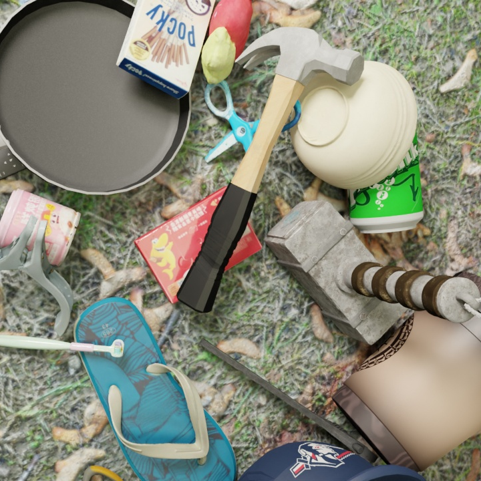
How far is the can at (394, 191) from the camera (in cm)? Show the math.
Opposite edges: (414, 135), (414, 227)
Real size ≈ 11.4 cm
Size in pixels = 227 − 135 = 92 px
Focal length ≈ 610 px
Depth = focal length × real size ÷ size in pixels = 610 × 11.4 ÷ 92 = 75.6 cm
